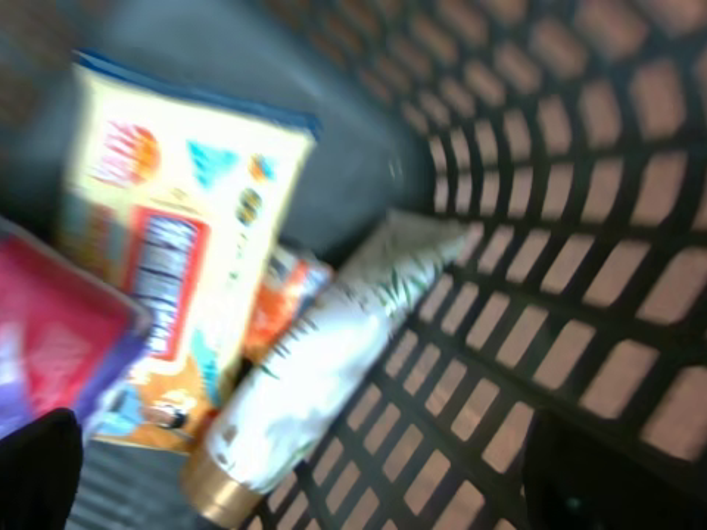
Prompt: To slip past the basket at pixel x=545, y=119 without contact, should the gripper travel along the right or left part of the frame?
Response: left

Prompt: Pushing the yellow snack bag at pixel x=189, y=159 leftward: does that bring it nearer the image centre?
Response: no

